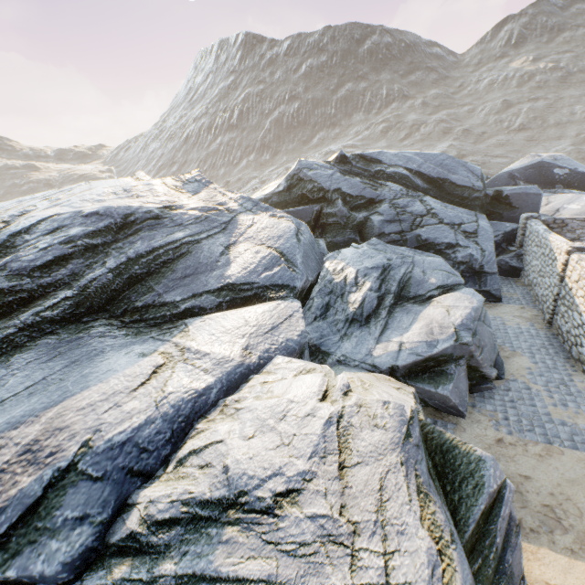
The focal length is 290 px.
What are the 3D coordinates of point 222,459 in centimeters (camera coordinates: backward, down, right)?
(-433, 247, -104)

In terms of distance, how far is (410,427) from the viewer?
4035mm

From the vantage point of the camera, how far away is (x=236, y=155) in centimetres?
7681

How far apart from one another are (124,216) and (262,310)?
6.42 meters

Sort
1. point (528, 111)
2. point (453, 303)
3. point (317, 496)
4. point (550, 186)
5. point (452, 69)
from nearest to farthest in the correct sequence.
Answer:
1. point (317, 496)
2. point (453, 303)
3. point (550, 186)
4. point (528, 111)
5. point (452, 69)

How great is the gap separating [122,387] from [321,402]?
4.12m

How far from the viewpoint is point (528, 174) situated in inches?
872

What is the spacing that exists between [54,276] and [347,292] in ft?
30.0

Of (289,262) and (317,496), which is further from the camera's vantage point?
(289,262)

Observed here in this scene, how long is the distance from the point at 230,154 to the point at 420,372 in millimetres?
81952

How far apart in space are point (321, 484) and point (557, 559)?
5.06 metres

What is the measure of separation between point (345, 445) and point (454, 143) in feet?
198

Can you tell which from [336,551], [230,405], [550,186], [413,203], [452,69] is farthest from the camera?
[452,69]

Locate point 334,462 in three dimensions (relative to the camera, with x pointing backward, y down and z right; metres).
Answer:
(-3.93, 2.28, 0.56)

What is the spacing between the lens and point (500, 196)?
680 inches

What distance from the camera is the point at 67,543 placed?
13.0ft

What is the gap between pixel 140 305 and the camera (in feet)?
28.5

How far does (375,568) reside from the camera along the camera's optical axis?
117 inches

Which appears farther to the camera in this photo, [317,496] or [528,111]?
[528,111]

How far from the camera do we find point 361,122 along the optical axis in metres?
70.9

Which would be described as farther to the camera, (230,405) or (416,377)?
(416,377)

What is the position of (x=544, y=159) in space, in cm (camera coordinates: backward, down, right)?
(-2188, -995, 1883)

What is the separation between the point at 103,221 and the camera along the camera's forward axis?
391 inches
